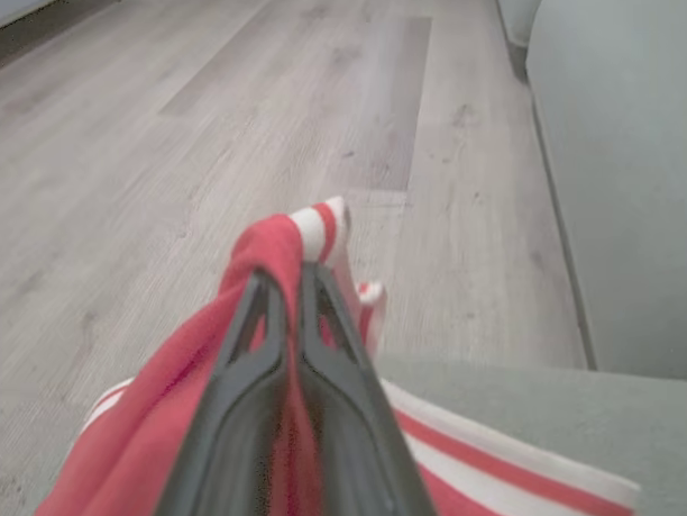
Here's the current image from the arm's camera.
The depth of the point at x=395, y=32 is 78 inches.
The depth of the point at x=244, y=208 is 45 inches.
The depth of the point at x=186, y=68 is 70 inches.
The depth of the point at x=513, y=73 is 66 inches.
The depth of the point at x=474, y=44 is 73 inches.
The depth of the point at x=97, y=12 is 93 inches.
